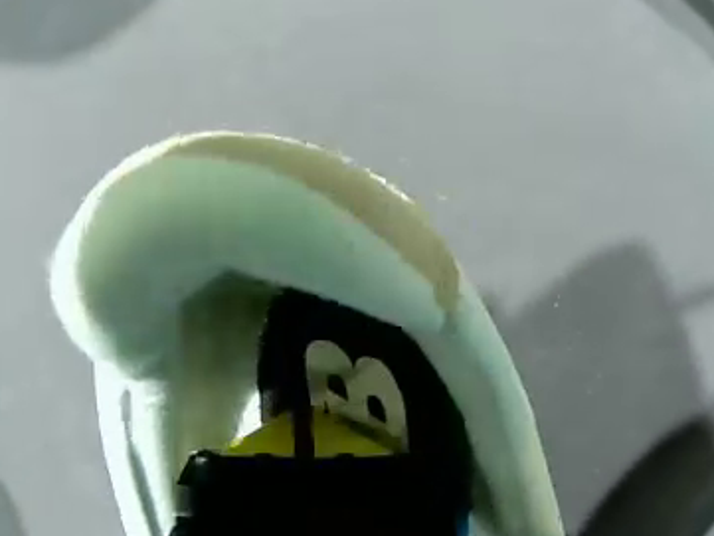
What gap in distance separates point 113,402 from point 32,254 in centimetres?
8.1

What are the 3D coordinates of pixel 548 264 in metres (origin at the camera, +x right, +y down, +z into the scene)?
(0.078, -0.001, 0.157)

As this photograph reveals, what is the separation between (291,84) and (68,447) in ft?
0.619

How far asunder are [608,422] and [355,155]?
15.5cm

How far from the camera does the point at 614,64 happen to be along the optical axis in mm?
179

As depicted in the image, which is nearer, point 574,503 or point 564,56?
point 574,503

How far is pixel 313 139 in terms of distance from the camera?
0.537ft

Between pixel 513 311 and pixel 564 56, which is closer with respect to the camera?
pixel 513 311

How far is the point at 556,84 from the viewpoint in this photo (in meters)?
0.174

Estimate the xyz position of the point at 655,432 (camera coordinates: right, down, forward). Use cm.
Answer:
(13.9, 7.5, 14.5)

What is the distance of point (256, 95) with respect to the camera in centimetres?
16.7

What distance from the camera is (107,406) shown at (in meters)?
0.141

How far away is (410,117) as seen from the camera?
167 mm

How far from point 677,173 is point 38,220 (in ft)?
1.050

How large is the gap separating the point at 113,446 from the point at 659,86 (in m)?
0.330

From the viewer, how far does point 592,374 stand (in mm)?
150

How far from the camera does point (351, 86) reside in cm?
16.9

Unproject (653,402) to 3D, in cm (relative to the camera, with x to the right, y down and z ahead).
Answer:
(13.6, 6.1, 14.8)

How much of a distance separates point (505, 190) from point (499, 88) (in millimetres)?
51

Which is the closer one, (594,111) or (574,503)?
(574,503)

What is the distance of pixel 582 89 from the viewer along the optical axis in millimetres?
174
